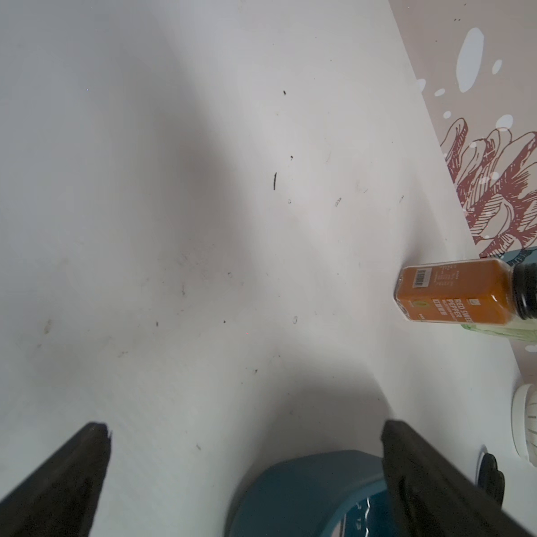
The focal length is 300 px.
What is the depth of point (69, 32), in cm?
15.2
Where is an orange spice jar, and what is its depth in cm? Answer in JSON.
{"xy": [483, 291], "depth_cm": 24.9}
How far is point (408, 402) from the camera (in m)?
0.305
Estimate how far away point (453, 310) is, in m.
0.273
